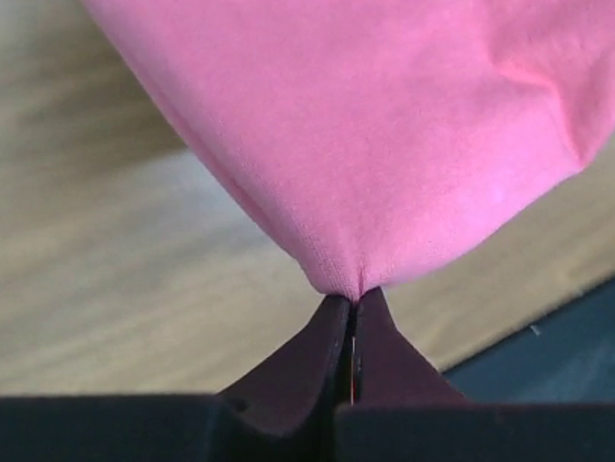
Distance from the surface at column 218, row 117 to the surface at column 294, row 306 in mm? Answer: 117 mm
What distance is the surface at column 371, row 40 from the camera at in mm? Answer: 213 mm
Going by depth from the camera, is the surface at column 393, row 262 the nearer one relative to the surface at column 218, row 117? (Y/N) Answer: Y
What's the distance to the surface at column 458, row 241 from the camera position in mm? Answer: 161 mm
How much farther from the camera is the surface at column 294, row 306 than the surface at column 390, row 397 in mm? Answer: 190 mm
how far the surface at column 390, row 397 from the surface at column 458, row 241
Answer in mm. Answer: 90 mm
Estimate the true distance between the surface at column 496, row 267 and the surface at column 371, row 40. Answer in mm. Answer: 159 mm
